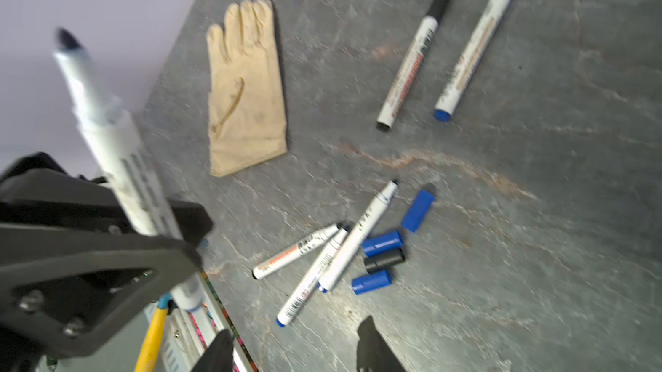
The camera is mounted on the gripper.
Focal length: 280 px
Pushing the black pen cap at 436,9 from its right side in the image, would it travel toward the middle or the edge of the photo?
the middle
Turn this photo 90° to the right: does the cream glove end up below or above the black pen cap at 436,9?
above
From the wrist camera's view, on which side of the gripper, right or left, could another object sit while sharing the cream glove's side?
left
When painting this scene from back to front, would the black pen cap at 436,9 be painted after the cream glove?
yes
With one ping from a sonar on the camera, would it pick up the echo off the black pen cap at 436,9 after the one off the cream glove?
no
